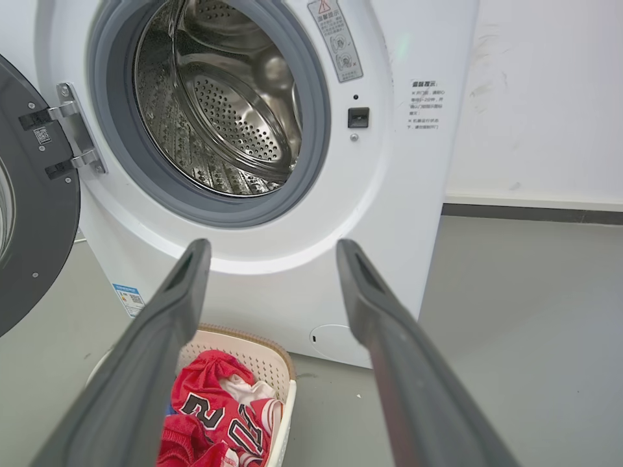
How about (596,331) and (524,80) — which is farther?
(524,80)

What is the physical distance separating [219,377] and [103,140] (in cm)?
43.7

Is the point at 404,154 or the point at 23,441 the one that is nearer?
the point at 404,154

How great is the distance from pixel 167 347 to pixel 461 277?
2.855ft

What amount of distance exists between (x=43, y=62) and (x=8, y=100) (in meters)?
0.08

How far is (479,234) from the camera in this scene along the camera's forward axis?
0.98 meters

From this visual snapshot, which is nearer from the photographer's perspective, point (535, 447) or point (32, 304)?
point (32, 304)

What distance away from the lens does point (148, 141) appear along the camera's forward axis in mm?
505

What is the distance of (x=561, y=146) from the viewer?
89.1 centimetres

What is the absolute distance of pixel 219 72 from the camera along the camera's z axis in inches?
28.46

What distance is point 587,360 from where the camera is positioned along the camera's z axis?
0.65 m

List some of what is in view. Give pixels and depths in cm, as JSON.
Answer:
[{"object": "steel drum", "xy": [224, 103], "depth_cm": 76.1}, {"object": "small round cap", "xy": [332, 340], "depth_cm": 57.8}, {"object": "hinge", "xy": [71, 135], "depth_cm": 43.0}, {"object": "basket", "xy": [261, 350], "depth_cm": 52.6}, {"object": "red jersey", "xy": [219, 406], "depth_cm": 48.9}]

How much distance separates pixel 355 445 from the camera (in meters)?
0.53

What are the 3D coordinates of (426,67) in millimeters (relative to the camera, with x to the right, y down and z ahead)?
(105, -153, 306)

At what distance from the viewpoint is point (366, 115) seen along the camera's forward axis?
0.36m

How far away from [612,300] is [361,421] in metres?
0.63

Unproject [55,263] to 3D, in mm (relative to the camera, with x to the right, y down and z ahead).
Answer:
(-397, 46, 443)

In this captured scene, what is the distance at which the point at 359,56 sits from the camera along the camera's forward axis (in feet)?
1.07
